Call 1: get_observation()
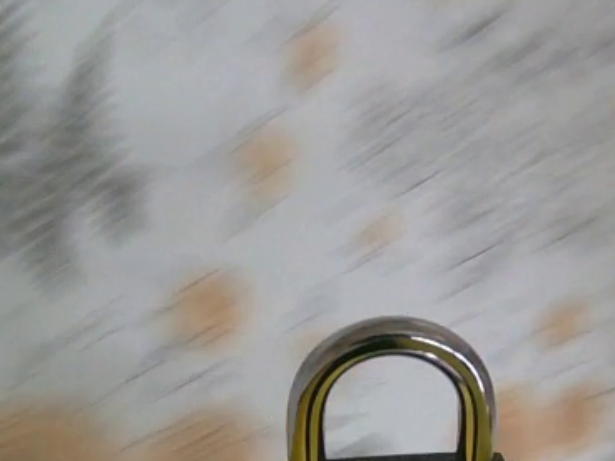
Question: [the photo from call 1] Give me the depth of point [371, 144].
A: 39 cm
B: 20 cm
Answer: B

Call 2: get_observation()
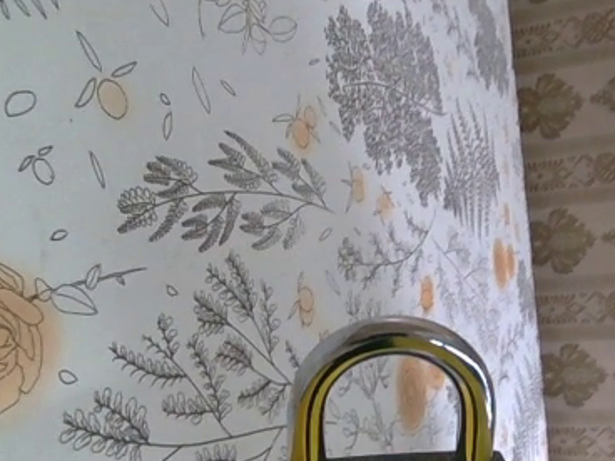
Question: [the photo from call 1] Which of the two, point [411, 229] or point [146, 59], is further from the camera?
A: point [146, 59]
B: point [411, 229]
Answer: B

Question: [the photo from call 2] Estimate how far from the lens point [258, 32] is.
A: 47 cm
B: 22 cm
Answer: B

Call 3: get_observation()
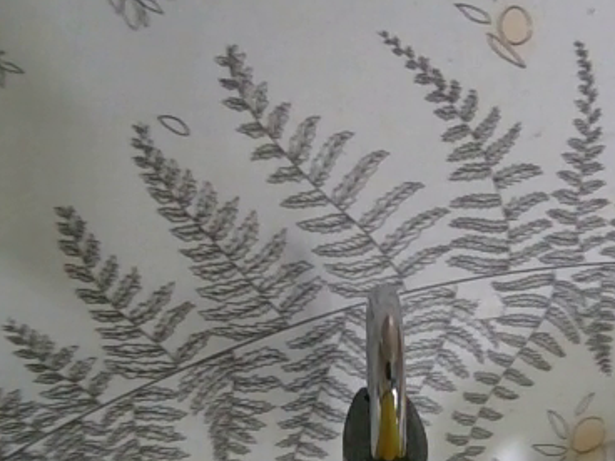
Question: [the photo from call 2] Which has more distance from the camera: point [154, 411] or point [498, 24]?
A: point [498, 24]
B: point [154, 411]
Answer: A

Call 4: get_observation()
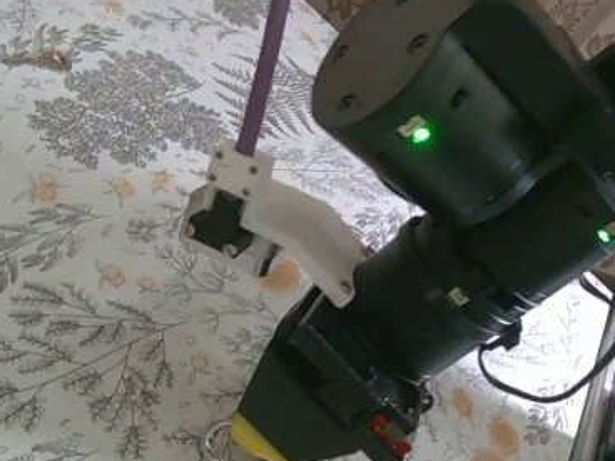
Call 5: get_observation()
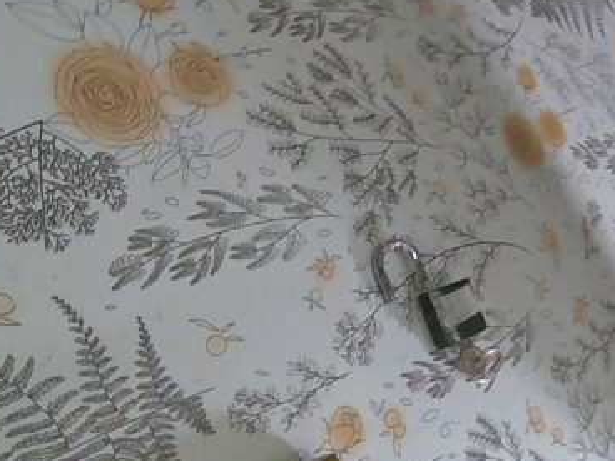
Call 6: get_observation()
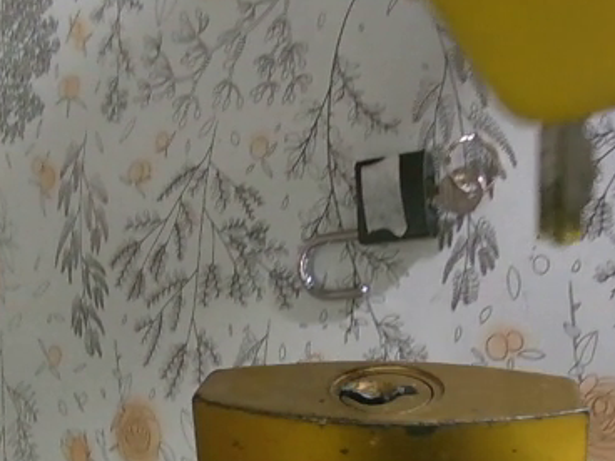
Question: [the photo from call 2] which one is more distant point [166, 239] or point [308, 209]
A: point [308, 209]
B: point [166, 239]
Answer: A

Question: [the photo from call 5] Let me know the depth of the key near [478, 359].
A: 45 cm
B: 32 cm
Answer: B

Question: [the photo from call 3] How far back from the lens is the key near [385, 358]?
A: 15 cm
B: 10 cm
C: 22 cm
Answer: B

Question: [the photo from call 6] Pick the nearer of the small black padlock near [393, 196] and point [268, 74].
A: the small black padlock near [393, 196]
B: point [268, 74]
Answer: A

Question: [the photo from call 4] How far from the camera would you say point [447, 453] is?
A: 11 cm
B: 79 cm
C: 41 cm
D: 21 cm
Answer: C

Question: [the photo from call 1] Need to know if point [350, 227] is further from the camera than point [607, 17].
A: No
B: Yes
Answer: A

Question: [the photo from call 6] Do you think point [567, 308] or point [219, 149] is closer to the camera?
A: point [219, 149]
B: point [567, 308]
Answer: B

